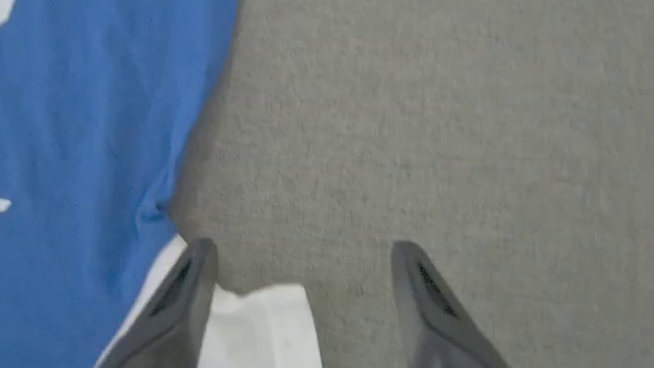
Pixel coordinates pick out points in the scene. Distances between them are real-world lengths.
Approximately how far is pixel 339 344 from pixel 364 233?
0.047 metres

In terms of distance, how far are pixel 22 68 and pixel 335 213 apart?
0.509 ft

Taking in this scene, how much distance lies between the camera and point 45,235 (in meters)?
0.185

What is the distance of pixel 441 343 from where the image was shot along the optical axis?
0.080 m

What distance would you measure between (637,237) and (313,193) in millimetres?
145

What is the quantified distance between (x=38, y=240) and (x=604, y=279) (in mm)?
240

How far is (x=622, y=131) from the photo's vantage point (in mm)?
220

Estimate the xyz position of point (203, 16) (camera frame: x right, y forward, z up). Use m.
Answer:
(-0.057, 0.213, 0.078)

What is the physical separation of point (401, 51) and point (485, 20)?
4.6cm

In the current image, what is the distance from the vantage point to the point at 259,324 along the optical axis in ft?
0.595

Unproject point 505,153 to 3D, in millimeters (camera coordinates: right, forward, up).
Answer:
(79, 211, 14)

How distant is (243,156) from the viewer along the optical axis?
20.0cm

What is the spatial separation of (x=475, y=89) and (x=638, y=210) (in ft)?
0.296

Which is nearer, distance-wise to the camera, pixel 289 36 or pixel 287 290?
pixel 287 290

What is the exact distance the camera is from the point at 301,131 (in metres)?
0.205

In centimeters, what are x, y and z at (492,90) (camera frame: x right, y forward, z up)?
(7.6, 21.8, 4.3)

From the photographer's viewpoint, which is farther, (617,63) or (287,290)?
(617,63)

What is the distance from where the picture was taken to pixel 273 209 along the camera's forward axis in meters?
0.196

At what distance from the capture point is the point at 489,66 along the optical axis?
8.72 inches

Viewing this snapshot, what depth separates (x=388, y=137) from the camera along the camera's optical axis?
0.681ft
